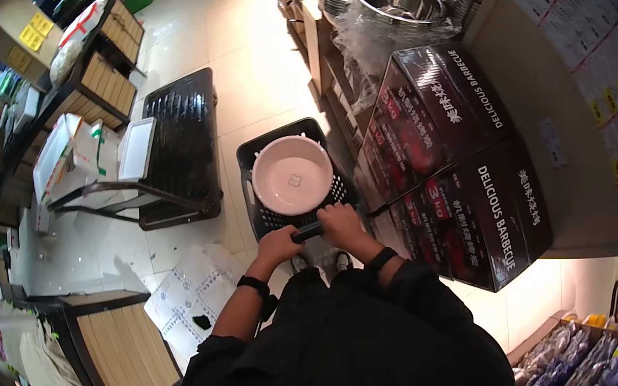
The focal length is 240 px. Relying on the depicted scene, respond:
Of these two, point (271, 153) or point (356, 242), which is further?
point (271, 153)

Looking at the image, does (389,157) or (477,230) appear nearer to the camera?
(477,230)

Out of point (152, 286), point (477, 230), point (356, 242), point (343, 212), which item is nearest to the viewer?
point (477, 230)

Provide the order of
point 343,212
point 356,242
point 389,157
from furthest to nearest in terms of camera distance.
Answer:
point 389,157 > point 343,212 > point 356,242

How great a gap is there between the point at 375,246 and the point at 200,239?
4.133ft

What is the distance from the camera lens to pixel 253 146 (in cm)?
103.9

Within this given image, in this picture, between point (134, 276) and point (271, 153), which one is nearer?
point (271, 153)

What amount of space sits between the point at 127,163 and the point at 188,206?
669 millimetres

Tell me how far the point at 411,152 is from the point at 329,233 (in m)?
0.258

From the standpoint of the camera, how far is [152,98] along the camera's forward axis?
4.509 ft

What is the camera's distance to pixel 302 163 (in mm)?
1071

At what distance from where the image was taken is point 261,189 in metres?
1.030

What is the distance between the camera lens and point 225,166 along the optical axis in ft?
4.892

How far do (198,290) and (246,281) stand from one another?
0.733 metres

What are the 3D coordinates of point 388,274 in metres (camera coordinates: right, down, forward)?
(0.150, 0.153, 0.413)

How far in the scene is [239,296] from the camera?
1.389 feet

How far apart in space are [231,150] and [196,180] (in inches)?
13.83

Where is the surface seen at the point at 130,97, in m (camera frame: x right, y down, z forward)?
(-1.587, -0.824, 1.541)

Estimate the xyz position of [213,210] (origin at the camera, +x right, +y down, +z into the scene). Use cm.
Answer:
(-50.9, 9.4, 119.9)

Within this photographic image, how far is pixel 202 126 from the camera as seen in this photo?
131.6cm

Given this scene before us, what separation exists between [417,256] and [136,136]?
5.717 feet

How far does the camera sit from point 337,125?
1.435m

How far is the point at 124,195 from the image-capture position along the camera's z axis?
1.396m
